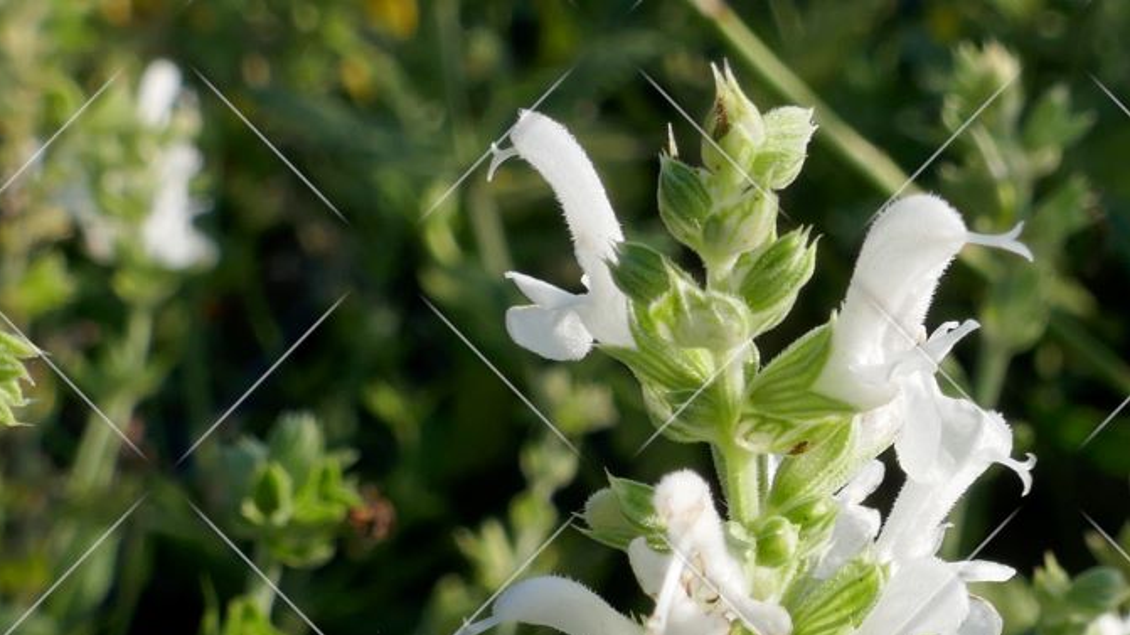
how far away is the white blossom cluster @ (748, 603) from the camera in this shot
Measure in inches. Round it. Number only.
7
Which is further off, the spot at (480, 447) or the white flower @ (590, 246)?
spot at (480, 447)
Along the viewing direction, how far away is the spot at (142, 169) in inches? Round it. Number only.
13
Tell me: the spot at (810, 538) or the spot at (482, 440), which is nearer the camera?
spot at (810, 538)
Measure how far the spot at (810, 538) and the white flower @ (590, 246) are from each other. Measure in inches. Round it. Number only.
1
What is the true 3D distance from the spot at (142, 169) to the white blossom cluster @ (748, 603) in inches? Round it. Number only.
6
